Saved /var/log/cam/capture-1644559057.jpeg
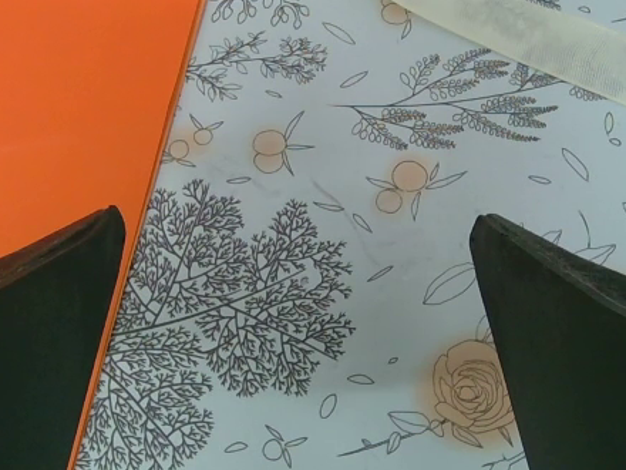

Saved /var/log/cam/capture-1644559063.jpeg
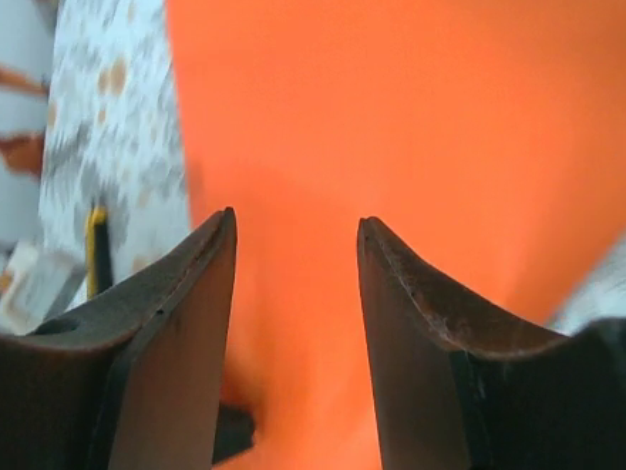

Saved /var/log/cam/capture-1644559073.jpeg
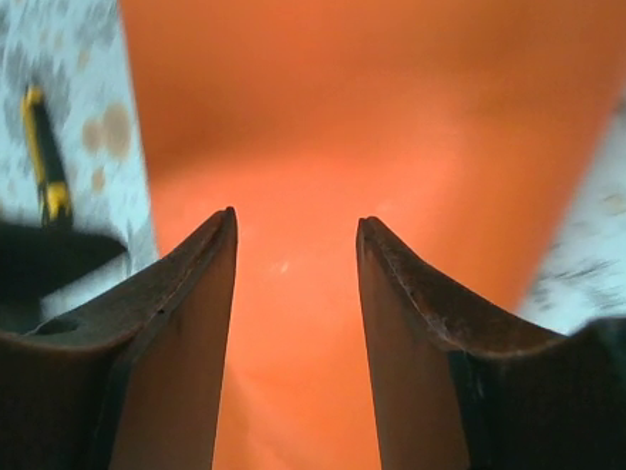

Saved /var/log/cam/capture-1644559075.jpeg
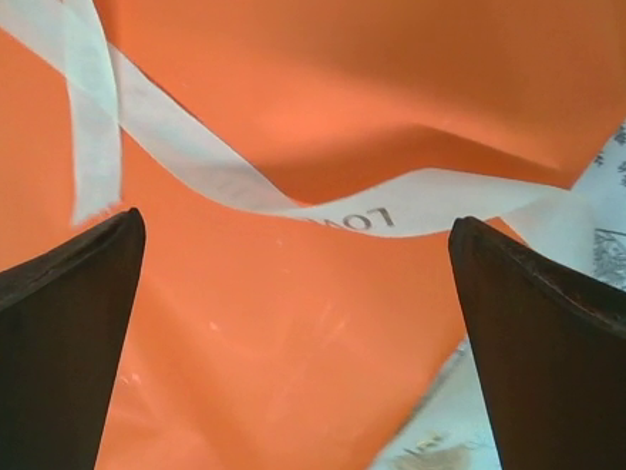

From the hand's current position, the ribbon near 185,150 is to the left.
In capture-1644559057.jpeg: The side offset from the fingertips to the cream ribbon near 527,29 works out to 82 millimetres right.
